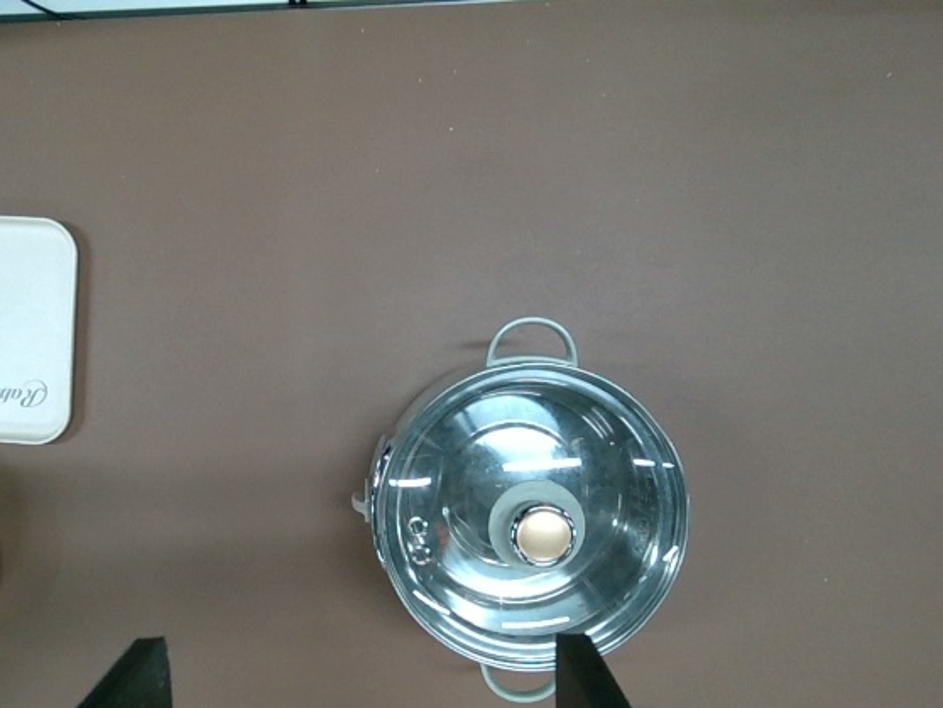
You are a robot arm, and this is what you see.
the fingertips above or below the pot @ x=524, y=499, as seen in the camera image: below
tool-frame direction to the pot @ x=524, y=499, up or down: down
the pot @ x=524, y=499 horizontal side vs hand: right
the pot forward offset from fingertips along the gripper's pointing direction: 31 centimetres
